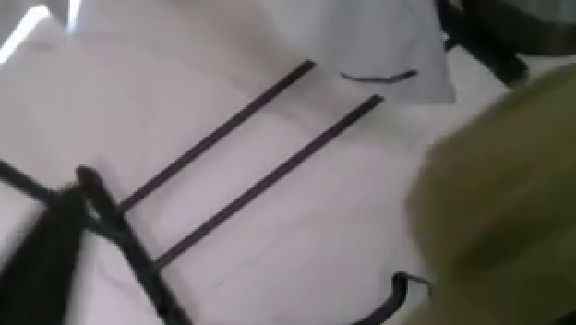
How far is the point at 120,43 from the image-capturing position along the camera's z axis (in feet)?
4.293

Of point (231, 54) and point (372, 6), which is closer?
point (372, 6)

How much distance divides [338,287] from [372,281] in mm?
55

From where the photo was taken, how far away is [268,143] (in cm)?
114.4

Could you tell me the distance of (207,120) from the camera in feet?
3.908

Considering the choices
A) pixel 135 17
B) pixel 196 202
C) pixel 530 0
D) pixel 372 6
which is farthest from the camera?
pixel 135 17

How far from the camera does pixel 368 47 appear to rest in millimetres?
744

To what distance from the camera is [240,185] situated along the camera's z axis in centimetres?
112.0

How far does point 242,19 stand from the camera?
4.162 feet

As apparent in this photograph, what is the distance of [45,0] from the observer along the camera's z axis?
131.1 cm

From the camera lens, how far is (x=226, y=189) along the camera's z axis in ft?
3.683

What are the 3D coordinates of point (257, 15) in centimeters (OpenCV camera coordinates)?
(-6.6, -29.9, 126.2)

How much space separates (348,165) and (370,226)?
121mm

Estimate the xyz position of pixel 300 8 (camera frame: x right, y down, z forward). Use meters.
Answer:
(0.012, -0.179, 0.729)

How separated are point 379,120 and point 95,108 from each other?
0.593 m

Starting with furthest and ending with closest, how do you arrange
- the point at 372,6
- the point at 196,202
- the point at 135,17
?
the point at 135,17 → the point at 196,202 → the point at 372,6

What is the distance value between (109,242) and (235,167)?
284 mm

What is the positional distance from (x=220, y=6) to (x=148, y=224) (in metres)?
0.494

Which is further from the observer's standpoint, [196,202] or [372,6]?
[196,202]

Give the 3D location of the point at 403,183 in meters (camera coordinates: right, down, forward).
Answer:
(0.195, 0.040, 1.066)

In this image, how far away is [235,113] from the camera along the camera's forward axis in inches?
46.62

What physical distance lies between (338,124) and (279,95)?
0.132 meters

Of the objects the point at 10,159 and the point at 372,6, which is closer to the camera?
the point at 372,6
